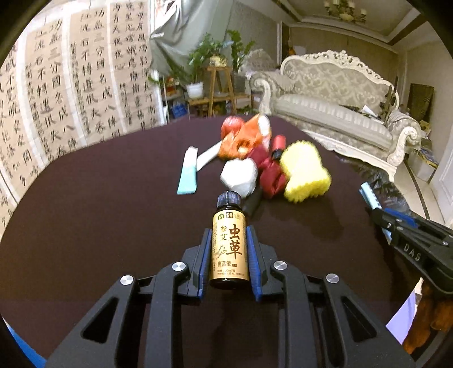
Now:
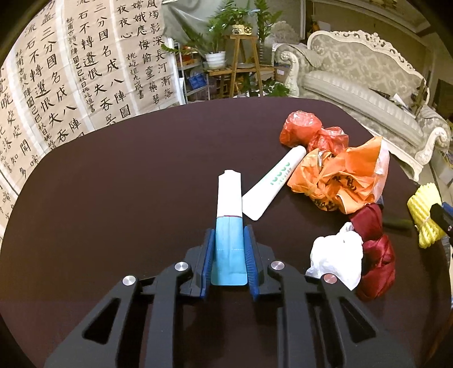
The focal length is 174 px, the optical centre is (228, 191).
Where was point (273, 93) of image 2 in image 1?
hidden
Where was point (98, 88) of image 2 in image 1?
[94, 112]
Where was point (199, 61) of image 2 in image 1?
[180, 92]
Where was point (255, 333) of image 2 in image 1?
[188, 214]
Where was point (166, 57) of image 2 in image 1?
[152, 88]
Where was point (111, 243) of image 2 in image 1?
[115, 187]
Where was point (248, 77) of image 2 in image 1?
[224, 106]
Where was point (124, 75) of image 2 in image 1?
[116, 102]
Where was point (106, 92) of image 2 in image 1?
[101, 117]
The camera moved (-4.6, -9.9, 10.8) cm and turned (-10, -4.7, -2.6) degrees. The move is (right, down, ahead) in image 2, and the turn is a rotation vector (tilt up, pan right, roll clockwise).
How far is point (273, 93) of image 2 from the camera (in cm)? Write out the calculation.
In image 1: hidden, so can't triangulate
Estimated depth ~ 129.2 cm
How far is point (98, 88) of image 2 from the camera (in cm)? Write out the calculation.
In image 1: (94, 112)
Lens distortion: too large to triangulate
Estimated depth ~ 60.3 cm
